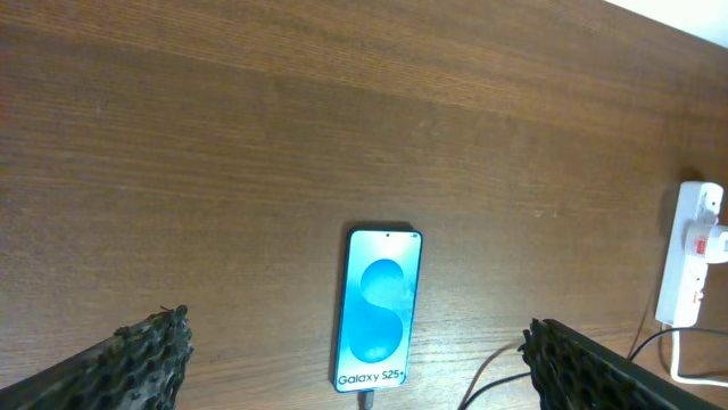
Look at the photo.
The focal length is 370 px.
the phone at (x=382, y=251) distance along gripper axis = 218 millimetres
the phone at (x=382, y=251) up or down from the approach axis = Down
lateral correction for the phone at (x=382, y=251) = Right
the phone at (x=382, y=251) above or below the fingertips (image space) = Above
